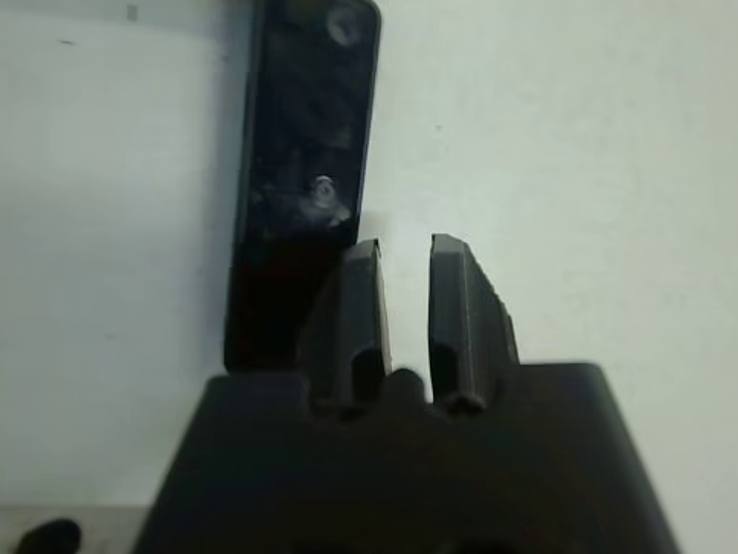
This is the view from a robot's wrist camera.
Q: In this picture, how far from the camera is the spot at pixel (0, 324)?
A: Looks like 10.1 centimetres.
Q: How far away from the viewer does the spot at pixel (168, 408) sit?
A: It's about 11.6 centimetres away.
Q: Could you figure out which of the spot at pixel (270, 136) and the spot at pixel (693, 354) is farther away?
A: It would be the spot at pixel (693, 354).
Q: Between the spot at pixel (693, 354) and the spot at pixel (464, 333), how far is it?
A: It comes to 18.4 centimetres.
Q: Farther one, the spot at pixel (148, 98) or the spot at pixel (464, 333)?
A: The spot at pixel (148, 98) is further away.
Q: At what distance from the camera does the spot at pixel (37, 327) appear?
A: 10.3 centimetres.
